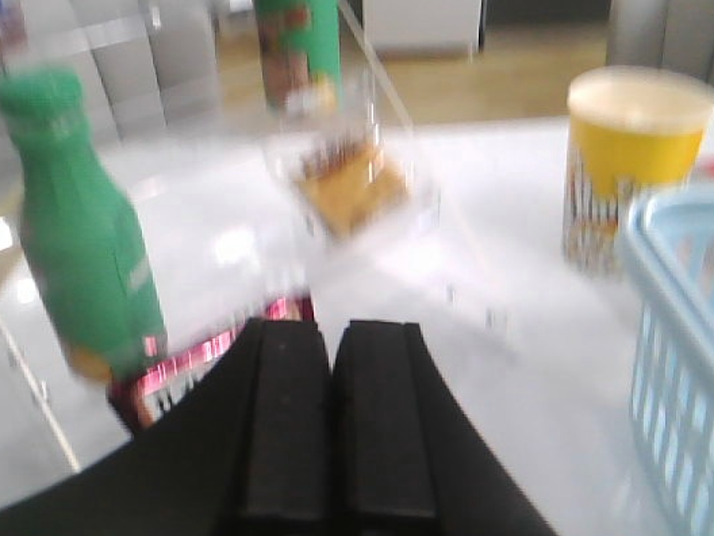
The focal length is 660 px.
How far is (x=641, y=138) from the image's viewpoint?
0.549m

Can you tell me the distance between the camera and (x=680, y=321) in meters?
0.341

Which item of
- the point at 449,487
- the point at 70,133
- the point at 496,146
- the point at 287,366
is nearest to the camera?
the point at 449,487

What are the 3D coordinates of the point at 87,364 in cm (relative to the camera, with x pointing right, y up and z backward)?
(-16.8, -6.0, -41.5)

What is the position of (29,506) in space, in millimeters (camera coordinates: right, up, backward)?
(-32, -23, -65)

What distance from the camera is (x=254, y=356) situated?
0.335 ft

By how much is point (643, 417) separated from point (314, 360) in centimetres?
44.2

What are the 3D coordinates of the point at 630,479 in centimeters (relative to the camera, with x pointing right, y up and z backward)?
(19.0, -14.6, -48.6)

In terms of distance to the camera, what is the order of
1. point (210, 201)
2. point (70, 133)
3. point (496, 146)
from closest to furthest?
point (70, 133)
point (210, 201)
point (496, 146)

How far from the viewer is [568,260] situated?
0.683 m

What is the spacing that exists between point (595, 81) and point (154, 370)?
1.552ft

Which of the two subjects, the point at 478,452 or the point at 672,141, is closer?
the point at 478,452

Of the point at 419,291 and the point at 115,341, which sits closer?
the point at 115,341

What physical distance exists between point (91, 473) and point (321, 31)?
18.76 inches

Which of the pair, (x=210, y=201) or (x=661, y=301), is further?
(x=210, y=201)

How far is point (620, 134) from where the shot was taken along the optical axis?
0.555m

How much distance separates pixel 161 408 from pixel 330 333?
0.237 meters

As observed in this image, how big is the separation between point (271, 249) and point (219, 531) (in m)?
0.665

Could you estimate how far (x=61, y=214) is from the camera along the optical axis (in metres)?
0.357

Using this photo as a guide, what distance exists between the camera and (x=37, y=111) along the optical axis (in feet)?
1.055

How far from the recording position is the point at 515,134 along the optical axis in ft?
3.026

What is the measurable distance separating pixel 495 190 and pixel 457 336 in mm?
264

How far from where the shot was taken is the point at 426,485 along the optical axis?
3.05 inches
